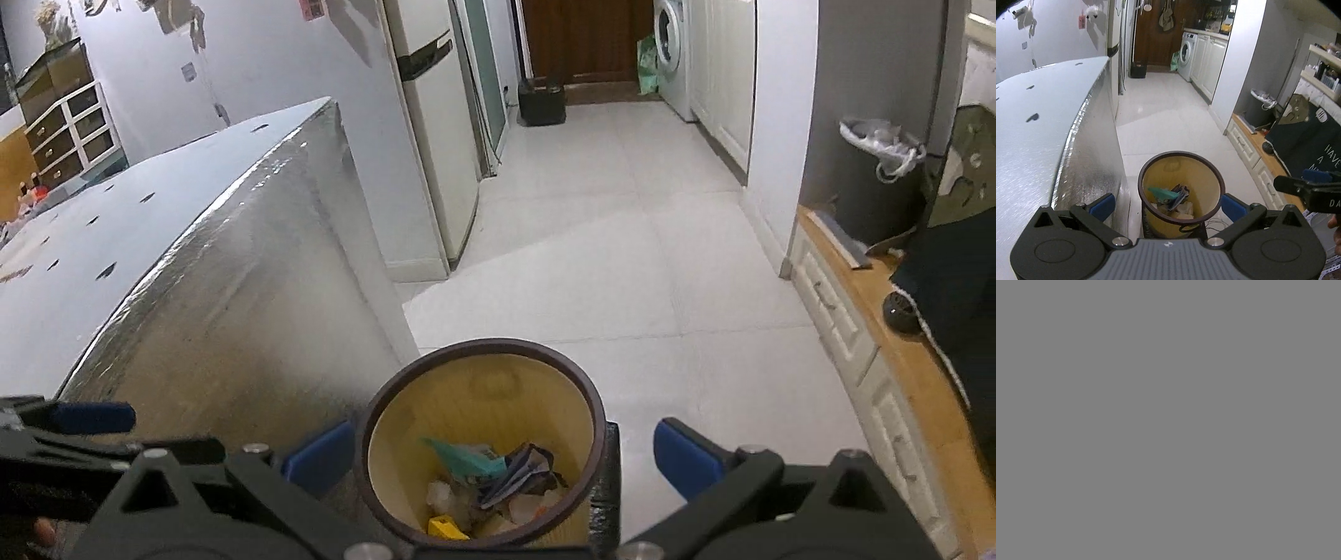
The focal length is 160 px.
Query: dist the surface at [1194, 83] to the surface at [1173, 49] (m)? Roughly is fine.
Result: The surface at [1194, 83] and the surface at [1173, 49] sit about 1.1 m from each other.
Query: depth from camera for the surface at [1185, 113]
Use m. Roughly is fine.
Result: The surface at [1185, 113] sits 1.7 m from the camera.
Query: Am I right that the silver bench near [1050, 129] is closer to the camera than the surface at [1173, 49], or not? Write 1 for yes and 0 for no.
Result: 1
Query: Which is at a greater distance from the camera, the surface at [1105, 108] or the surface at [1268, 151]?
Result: Comparing the surface at [1268, 151] and the surface at [1105, 108], the more distant object is the surface at [1268, 151].
